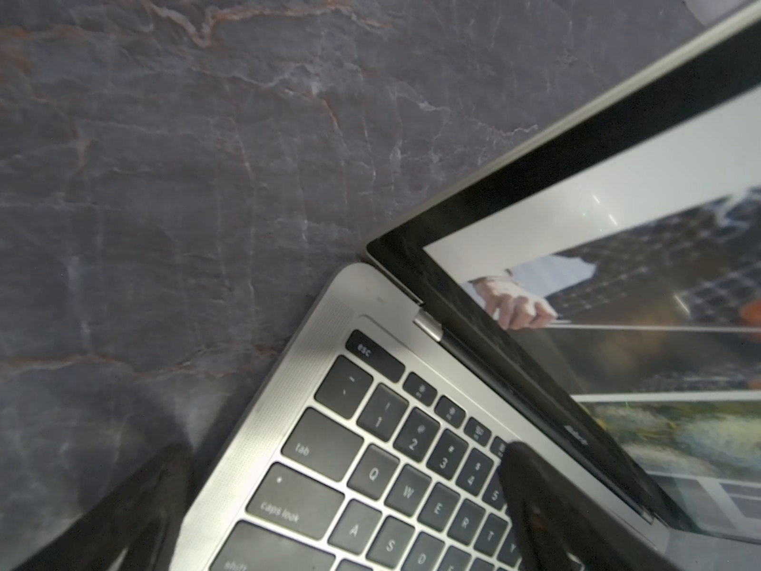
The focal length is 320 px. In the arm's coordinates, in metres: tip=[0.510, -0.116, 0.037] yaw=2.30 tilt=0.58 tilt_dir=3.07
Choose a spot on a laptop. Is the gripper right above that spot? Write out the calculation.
Laptop: at (564, 312)
Where the gripper would land: (321, 439)
Error right in the picture ~ 0.063 m
Error up in the picture ~ 0.042 m
Picture right, in the arm's axes = (cos(yaw), sin(yaw)) = (cos(2.30), sin(2.30)) = (-0.666, 0.746)
Picture up, in the arm's axes = (-sin(yaw), cos(yaw)) = (-0.746, -0.666)
Move = error right * picture right + error up * picture up = 0.063 * (-0.666, 0.746) + 0.042 * (-0.746, -0.666) = (-0.073, 0.019) m
Target = tip + move = (0.510, -0.116) + (-0.073, 0.019) = (0.437, -0.097) m
Distance to move = sqrt((-0.073)**2 + 0.019**2) = 0.075 m
Lined up (within 0.02 m)? 0.075 >= 0.02, so no
